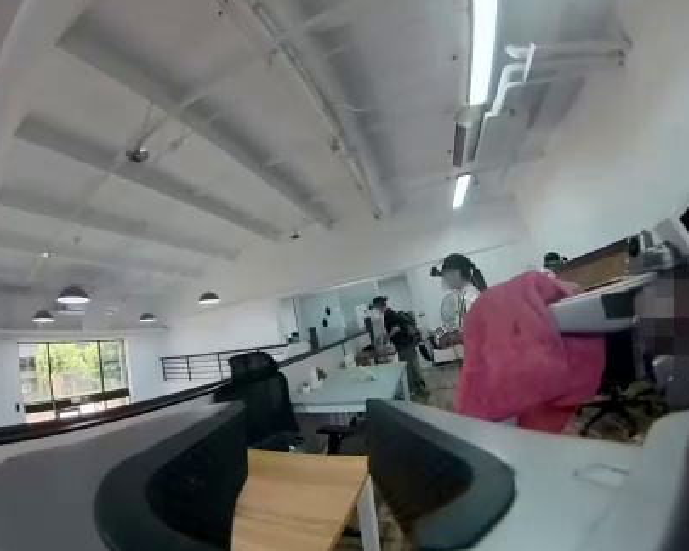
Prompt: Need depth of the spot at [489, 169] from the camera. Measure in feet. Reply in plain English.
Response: About 12.7 ft from the camera.

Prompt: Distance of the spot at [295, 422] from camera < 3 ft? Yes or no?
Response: No.

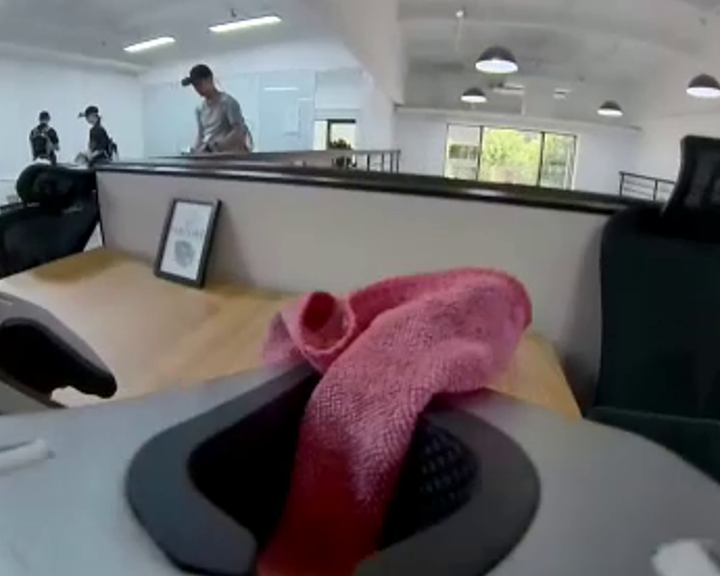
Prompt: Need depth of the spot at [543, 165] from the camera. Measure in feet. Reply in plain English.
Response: About 18.0 ft from the camera.

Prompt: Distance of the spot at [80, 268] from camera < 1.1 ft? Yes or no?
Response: No.

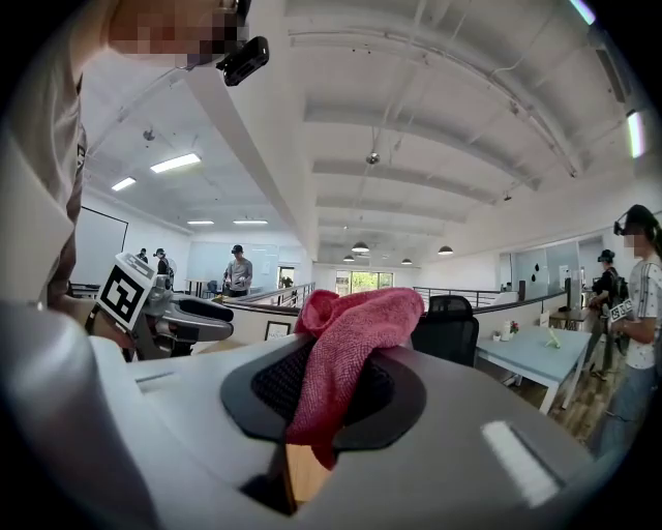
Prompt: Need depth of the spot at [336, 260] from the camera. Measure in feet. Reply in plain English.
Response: About 20.7 ft from the camera.

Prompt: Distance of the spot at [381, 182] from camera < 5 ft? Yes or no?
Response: No.

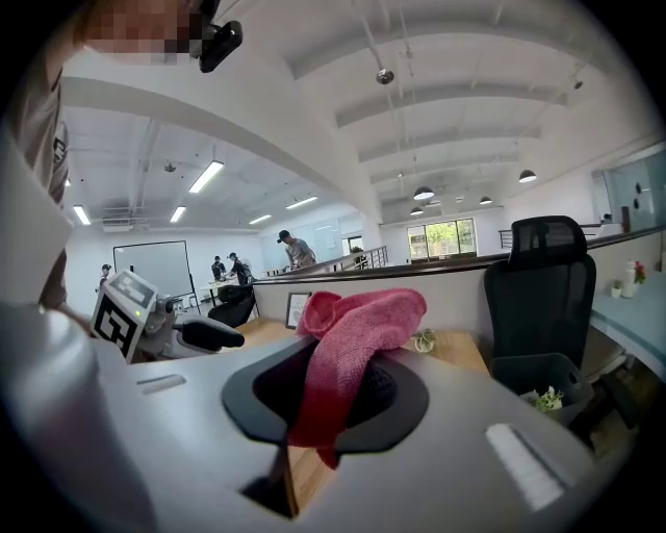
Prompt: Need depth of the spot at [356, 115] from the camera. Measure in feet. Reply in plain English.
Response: About 7.9 ft from the camera.

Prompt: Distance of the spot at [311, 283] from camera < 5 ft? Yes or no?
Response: Yes.

